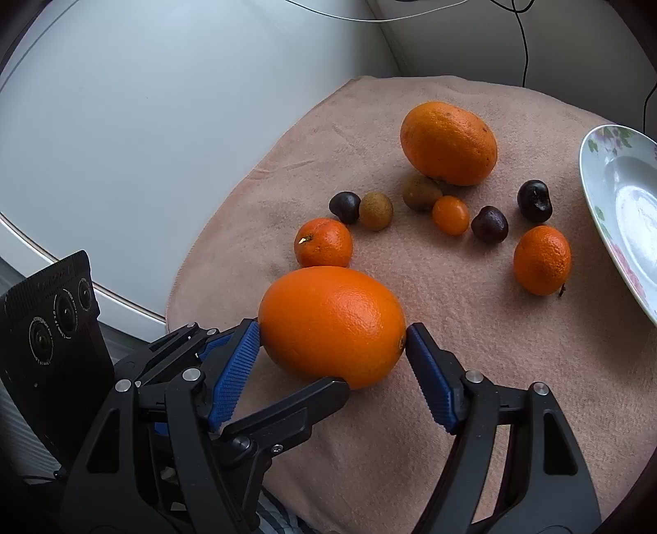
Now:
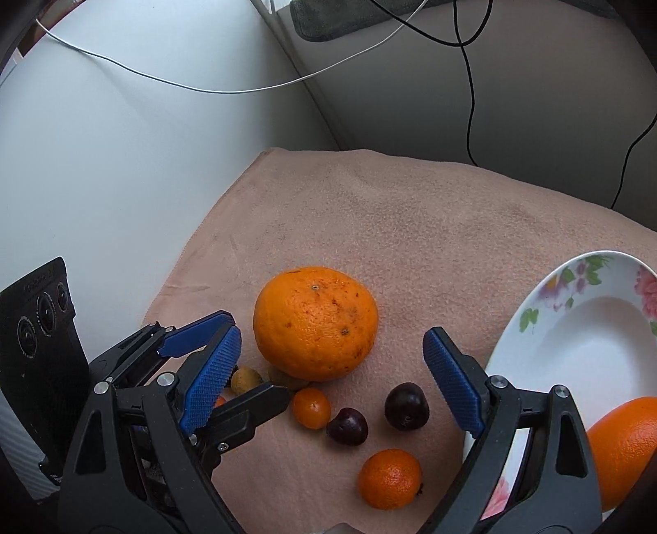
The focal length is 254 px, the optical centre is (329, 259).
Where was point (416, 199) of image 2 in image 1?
[498, 100]
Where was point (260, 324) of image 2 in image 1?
[420, 120]
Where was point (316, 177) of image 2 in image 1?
[413, 88]
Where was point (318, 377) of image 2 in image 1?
[468, 164]
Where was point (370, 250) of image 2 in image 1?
hidden
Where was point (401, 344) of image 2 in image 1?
[512, 172]
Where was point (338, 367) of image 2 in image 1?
[484, 156]
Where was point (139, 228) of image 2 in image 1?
[241, 111]
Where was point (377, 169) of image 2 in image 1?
[464, 85]
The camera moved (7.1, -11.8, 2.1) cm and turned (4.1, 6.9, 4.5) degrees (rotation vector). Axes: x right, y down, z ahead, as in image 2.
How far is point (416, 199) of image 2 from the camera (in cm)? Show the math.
Same point in image 1: (498, 100)
Lens distortion: too large to triangulate
Depth by eye ≈ 19.2 cm
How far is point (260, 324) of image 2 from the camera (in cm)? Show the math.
Same point in image 1: (420, 120)
Lens distortion: too large to triangulate
Depth by eye ≈ 12.9 cm
